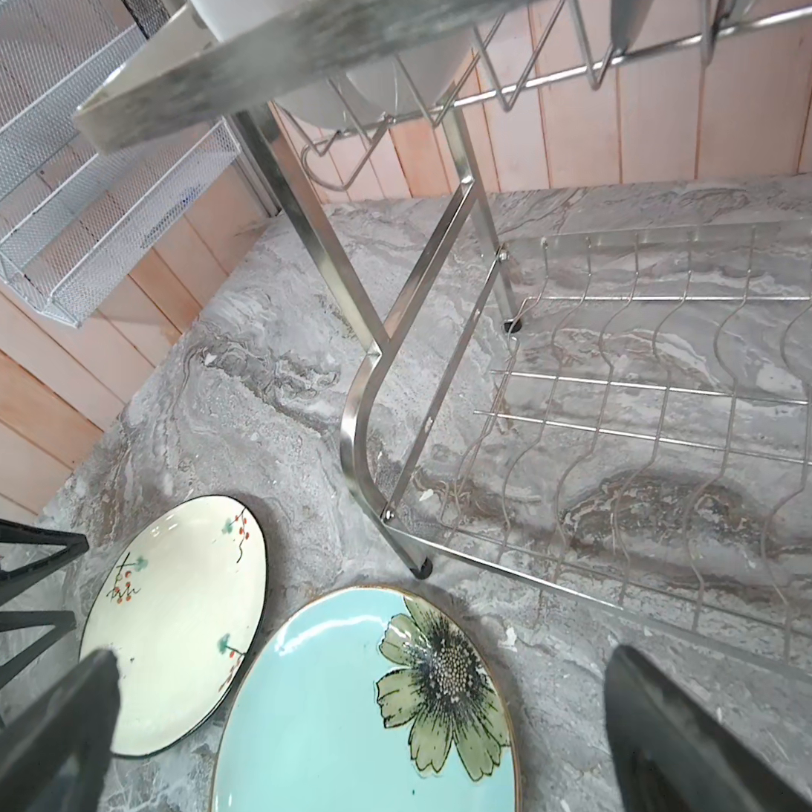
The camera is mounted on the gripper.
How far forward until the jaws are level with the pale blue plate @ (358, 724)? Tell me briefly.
13.8 cm from the fingertips.
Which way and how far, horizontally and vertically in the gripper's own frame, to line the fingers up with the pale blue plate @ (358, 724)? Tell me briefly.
Shift 0.6 cm left and 23.7 cm down.
